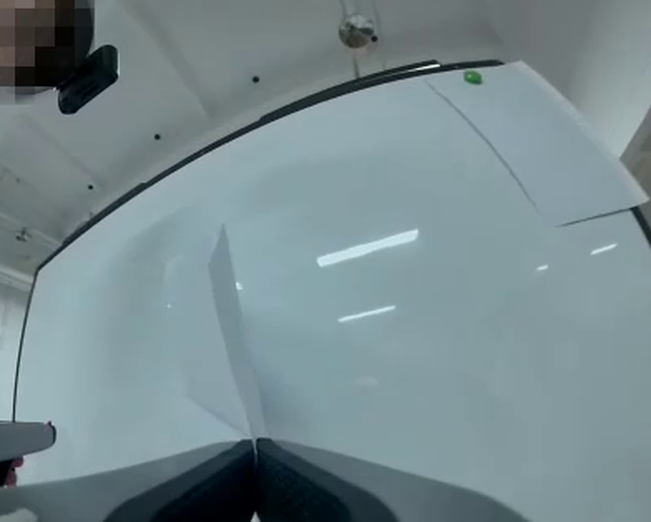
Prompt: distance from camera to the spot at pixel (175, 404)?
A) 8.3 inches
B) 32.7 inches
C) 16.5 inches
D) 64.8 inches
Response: A) 8.3 inches

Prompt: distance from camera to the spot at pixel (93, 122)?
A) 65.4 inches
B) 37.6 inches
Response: A) 65.4 inches

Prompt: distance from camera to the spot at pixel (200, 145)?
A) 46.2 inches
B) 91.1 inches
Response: B) 91.1 inches

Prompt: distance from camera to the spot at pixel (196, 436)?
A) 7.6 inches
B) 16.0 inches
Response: A) 7.6 inches

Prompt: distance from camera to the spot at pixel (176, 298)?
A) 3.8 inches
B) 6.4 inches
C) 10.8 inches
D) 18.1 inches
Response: C) 10.8 inches

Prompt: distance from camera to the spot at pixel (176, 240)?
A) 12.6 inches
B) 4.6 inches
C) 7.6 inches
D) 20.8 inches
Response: A) 12.6 inches

